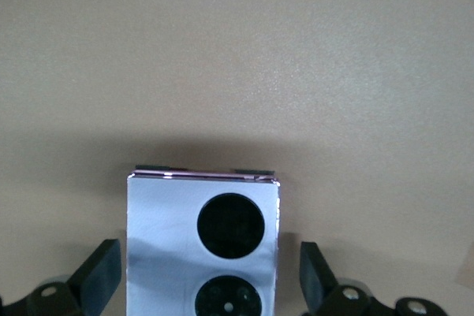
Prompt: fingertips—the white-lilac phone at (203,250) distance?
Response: I estimate 2.3 cm.

